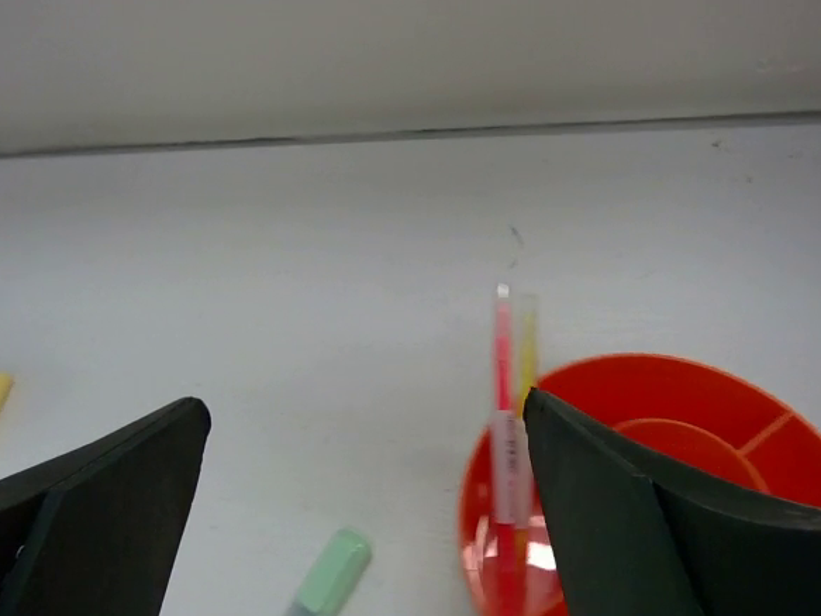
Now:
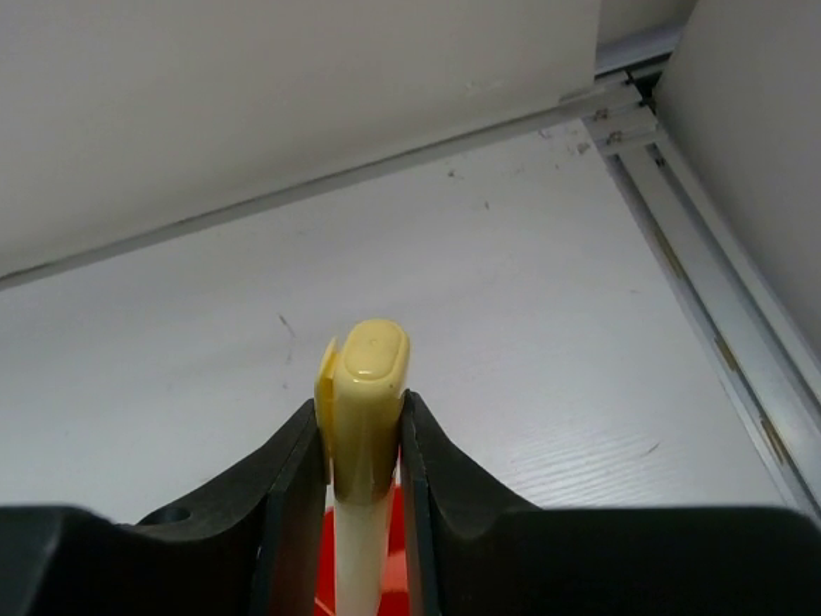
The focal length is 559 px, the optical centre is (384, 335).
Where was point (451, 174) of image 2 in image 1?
[716, 144]
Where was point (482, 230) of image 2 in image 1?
[738, 201]
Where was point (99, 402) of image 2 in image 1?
[323, 257]
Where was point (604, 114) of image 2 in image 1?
out of view
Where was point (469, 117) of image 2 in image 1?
[747, 98]
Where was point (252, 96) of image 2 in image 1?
[550, 20]
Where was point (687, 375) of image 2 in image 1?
out of view
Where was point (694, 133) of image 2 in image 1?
out of view
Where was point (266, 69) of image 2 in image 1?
out of view
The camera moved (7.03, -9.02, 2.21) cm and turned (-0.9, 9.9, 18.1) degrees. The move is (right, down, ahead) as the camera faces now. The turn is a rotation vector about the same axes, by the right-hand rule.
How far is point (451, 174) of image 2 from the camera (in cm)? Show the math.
Same point in image 1: (716, 144)
Lens distortion: small
With the camera's turn undone = (716, 144) rotated by (0.9, -9.9, -18.1) degrees = (530, 75)
Disparity in y = 75 - 174 = -99 px
Pixels from centre = 75 - 335 = -260 px
Depth = (focal length * move down - pixels from centre * move ahead) / disparity = (559 * (-9.02) - (-260) * 2.21) / (-99) = (-5042.18 - (-574.6)) / (-99) = -4467.58 / (-99) = 45.1 cm
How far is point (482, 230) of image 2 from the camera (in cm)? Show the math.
Same point in image 1: (738, 201)
Lens distortion: small
With the camera's turn undone = (738, 201) rotated by (0.9, -9.9, -18.1) degrees = (564, 121)
Disparity in y = 121 - 230 = -109 px
Pixels from centre = 121 - 335 = -214 px
Depth = (focal length * move down - pixels from centre * move ahead) / disparity = (559 * (-9.02) - (-214) * 2.21) / (-109) = (-5042.18 - (-472.94)) / (-109) = -4569.24 / (-109) = 41.9 cm
